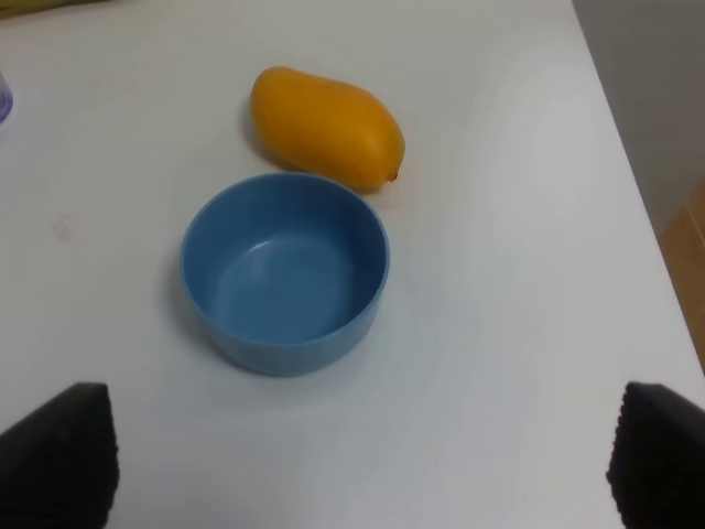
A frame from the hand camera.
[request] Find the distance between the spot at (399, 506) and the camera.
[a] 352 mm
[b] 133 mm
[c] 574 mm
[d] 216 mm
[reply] a
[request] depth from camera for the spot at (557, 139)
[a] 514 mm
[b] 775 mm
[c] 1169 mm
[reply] a
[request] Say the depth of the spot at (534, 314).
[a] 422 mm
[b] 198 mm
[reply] a
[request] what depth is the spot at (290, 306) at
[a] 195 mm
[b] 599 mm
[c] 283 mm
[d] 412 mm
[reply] d
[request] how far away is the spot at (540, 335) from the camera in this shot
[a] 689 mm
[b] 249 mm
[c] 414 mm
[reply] c
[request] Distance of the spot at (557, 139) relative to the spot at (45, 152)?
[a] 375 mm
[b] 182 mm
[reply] a
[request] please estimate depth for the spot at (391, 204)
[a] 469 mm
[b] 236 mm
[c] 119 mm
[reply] a
